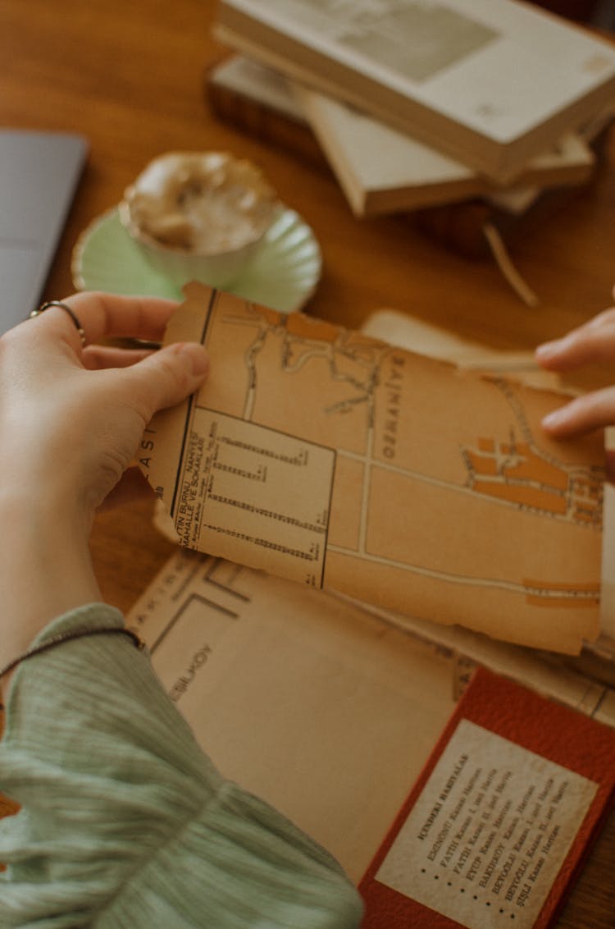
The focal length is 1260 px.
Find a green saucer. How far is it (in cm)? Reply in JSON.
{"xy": [255, 281], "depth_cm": 67.1}
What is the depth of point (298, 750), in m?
0.529
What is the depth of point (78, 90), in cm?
77.4
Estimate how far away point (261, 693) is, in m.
0.542
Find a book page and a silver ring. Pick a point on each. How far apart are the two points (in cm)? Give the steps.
Book page: pixel (380, 477), depth ≈ 52.6 cm
Silver ring: pixel (66, 310), depth ≈ 53.6 cm
Gap across the image ≈ 15.1 cm
Depth gap = 53.6 - 52.6 = 1.0 cm
Straight-line distance = √(gap across the image² + depth gap²) = √(15.1² + 1.0²) = 15.1 cm
